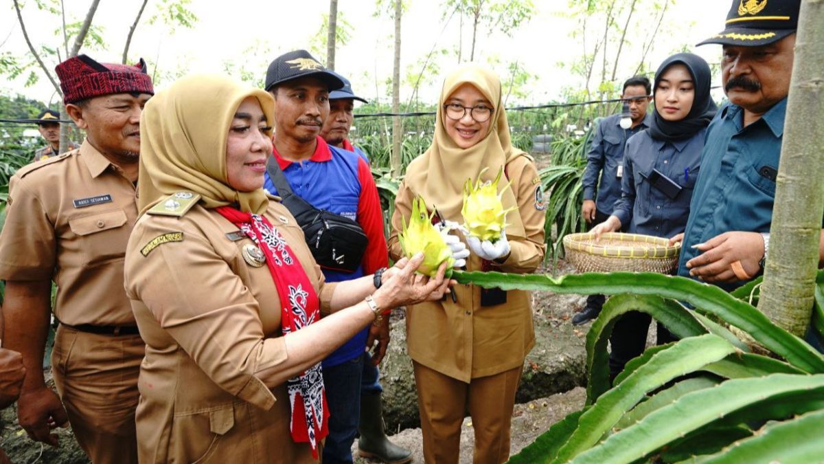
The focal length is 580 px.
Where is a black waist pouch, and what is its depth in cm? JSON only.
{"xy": [322, 228], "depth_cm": 154.8}
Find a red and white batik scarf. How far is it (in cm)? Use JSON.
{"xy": [292, 320], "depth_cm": 119.6}
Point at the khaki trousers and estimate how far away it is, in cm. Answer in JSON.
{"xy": [99, 390], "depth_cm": 144.9}
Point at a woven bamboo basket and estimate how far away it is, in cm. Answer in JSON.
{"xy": [621, 253], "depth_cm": 146.3}
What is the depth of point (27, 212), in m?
1.413
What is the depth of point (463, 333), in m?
1.571
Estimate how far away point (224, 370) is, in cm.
105.7
